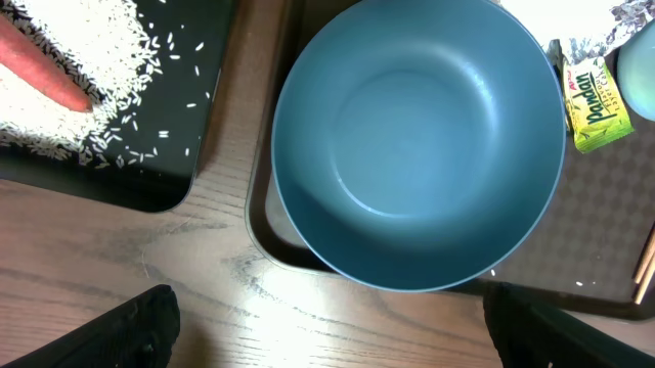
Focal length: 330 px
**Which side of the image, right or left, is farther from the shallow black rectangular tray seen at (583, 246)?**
left

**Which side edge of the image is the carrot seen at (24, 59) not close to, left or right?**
right

